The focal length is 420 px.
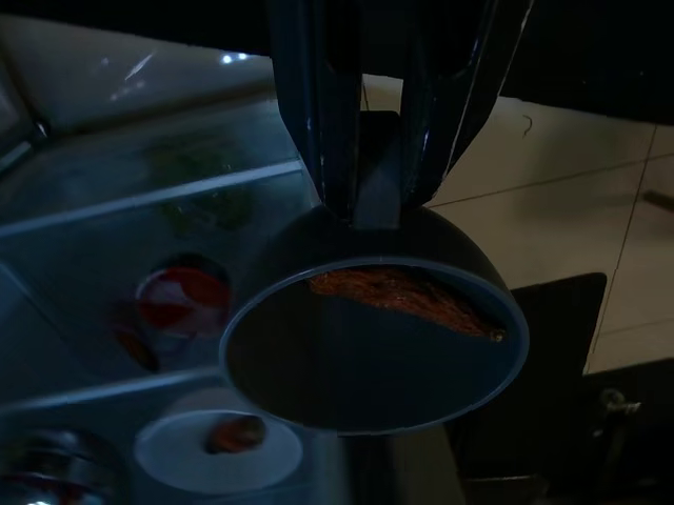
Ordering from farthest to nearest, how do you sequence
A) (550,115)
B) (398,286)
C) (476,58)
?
1. (550,115)
2. (398,286)
3. (476,58)

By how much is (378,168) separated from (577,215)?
1.047 m

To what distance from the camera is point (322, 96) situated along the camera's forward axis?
0.227 ft

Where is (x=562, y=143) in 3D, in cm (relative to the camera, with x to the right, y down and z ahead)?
(46.5, -24.3, 86.0)

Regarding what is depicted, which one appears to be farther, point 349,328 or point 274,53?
point 349,328

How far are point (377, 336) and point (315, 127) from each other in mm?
122

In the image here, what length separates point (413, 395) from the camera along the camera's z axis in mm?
166

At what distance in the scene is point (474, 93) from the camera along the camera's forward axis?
0.070 m

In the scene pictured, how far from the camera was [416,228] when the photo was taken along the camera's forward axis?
0.338ft

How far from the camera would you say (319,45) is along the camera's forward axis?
6.3cm

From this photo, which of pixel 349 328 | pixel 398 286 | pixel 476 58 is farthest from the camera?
pixel 349 328

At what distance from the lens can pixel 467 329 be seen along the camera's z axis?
134 mm

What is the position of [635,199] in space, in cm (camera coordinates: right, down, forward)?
(69.6, -14.4, 97.1)

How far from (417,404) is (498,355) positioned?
0.129 ft

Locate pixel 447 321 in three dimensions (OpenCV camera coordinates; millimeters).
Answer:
(35, 20, 134)

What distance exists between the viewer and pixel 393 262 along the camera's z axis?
3.65 inches

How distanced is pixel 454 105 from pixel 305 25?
27 mm

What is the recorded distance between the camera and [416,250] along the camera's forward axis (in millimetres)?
96

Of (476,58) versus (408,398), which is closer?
(476,58)

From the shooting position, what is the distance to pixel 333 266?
0.308ft

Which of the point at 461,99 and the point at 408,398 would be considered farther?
the point at 408,398

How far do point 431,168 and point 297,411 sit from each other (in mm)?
114

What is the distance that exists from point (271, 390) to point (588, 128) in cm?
93.9
